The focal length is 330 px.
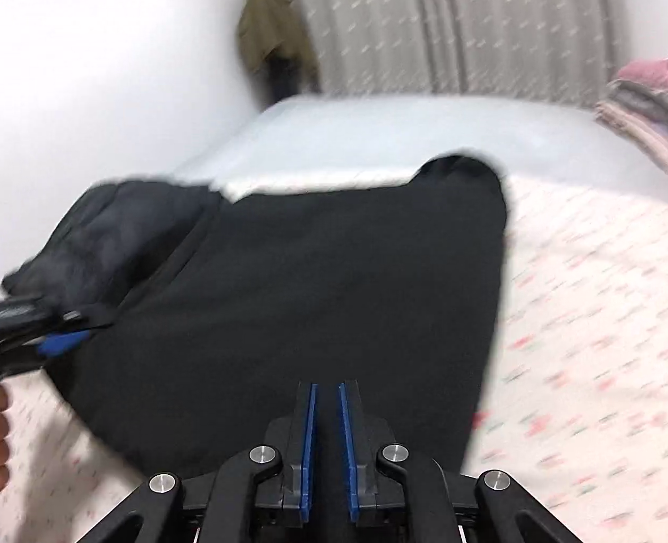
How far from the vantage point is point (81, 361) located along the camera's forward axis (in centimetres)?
19.3

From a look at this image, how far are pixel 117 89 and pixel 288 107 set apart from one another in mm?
839

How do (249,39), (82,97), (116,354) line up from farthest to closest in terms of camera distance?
1. (249,39)
2. (82,97)
3. (116,354)

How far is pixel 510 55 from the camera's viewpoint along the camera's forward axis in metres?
1.531

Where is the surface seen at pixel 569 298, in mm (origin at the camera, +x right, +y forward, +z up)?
(211, 241, -19)

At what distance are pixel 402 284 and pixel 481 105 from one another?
1038 mm

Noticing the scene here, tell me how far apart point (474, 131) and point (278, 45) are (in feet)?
5.439

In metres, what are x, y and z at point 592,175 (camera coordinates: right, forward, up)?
(0.483, 0.460, 0.196)

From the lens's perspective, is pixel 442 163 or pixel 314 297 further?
pixel 442 163

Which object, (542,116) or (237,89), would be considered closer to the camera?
(542,116)

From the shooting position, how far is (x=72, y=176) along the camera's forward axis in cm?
102.9

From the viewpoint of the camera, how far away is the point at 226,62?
5.690 ft

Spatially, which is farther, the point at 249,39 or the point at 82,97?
the point at 249,39

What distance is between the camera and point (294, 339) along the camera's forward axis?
0.195m

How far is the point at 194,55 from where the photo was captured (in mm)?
1492

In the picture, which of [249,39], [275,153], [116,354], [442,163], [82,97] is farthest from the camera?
[249,39]

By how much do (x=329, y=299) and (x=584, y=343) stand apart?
20.2 centimetres

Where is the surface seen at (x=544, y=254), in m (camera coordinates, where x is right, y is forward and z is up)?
(0.221, 0.298, 0.023)

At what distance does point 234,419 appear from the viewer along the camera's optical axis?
15.2 cm

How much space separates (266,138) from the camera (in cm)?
93.8

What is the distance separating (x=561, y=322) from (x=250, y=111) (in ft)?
7.500

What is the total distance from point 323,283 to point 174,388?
0.120 metres

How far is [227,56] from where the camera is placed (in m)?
1.730
